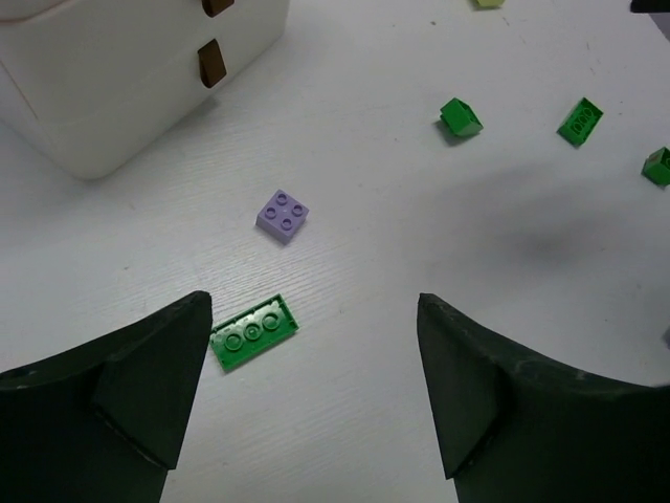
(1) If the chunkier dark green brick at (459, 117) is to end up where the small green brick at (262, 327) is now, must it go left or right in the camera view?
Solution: Left
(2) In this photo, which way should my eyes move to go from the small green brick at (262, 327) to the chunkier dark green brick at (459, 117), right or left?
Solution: Right
